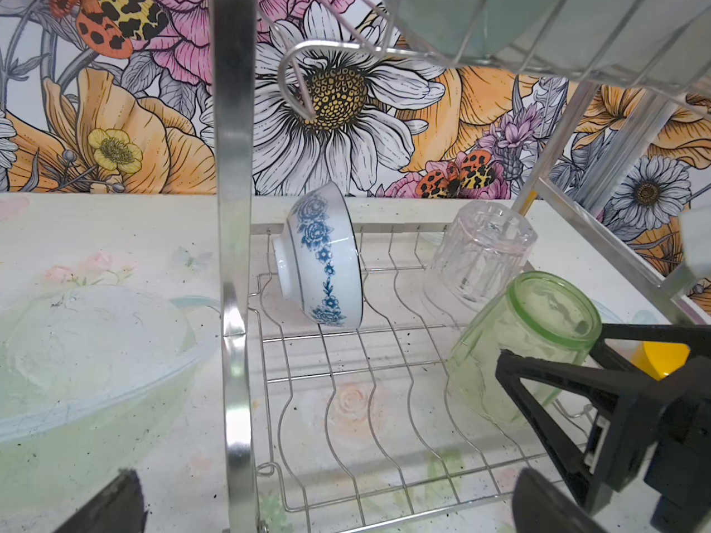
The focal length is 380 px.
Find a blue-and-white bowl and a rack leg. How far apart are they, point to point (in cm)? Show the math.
Blue-and-white bowl: at (315, 248), depth ≈ 27.1 cm
Rack leg: at (237, 95), depth ≈ 11.5 cm
Offset across the image ≈ 3.6 cm
Depth offset = 27.1 − 11.5 = 15.6 cm
Distance = √(offset across the image² + depth offset²) = √(3.6² + 15.6²) = 16.0 cm
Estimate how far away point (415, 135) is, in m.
0.583
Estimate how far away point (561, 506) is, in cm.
8.0
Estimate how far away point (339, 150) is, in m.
0.568
